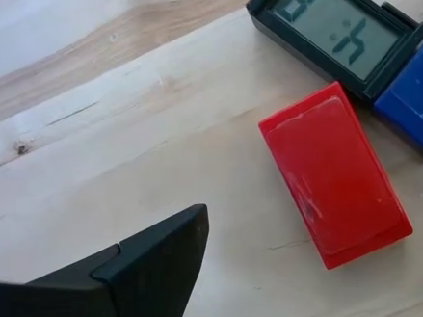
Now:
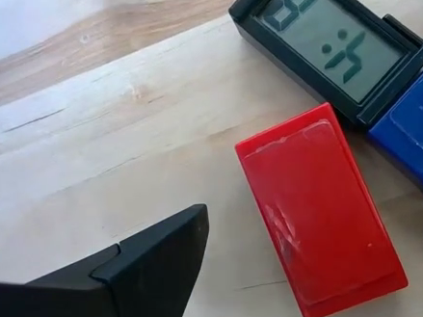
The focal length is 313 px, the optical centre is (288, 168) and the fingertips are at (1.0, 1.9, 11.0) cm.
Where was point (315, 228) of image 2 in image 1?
[331, 190]
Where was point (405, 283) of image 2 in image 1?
[410, 231]
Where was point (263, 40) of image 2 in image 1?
[277, 30]
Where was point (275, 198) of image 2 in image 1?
[295, 166]
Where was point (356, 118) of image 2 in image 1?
[363, 93]
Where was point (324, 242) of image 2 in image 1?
[339, 200]
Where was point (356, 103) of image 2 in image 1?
[362, 81]
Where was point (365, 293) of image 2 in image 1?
[377, 242]
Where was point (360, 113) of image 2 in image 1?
[366, 89]
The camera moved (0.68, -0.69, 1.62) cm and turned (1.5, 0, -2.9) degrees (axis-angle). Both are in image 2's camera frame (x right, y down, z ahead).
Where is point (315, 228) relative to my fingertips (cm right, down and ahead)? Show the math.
In image 1: (331, 190)
Lens distortion: small
Corrected for the turn = (331, 190) rotated by (-1.5, 0, 2.9) degrees = (330, 200)
Shift in y = 200 − 228 = -28 px
Pixels from centre = 200 − 168 = 32 px
Depth = (focal length × move down − pixels from centre × move ahead) ÷ shift = (313 × (-0.69) − 32 × 1.62) ÷ (-28) = (-215.97 − 51.84) ÷ (-28) = -267.81 ÷ (-28) = 9.6 cm
Right of the camera = (x − centre x) × depth ÷ focal length = (315 − 288) × 9.6 ÷ 313 = 0.8 cm
Down from the camera = (y − centre y) × depth ÷ focal length = (228 − 168) × 9.6 ÷ 313 = 1.8 cm
Offset = (right, down, depth) − fingertips = (0.8, 1.8, 9.6) − (1.0, 1.9, 11.0) = (-0.2, -0.1, -1.4) cm
Between the fingers? yes
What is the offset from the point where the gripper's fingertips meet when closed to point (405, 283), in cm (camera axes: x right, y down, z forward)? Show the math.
In image 1: (410, 231)
Lens distortion: small
Corrected for the turn = (410, 231) rotated by (-1.5, 0, 2.9) degrees = (407, 246)
Shift in y = 246 − 283 = -37 px
Pixels from centre = 246 − 168 = 78 px
Depth = (focal length × move down − pixels from centre × move ahead) ÷ shift = (313 × (-0.69) − 78 × 1.62) ÷ (-37) = (-215.97 − 126.36) ÷ (-37) = -342.33 ÷ (-37) = 9.3 cm
Right of the camera = (x − centre x) × depth ÷ focal length = (405 − 288) × 9.3 ÷ 313 = 3.5 cm
Down from the camera = (y − centre y) × depth ÷ focal length = (283 − 168) × 9.3 ÷ 313 = 3.4 cm
Offset = (right, down, depth) − fingertips = (3.5, 3.4, 9.3) − (1.0, 1.9, 11.0) = (2.5, 1.5, -1.7) cm
Between the fingers? maybe
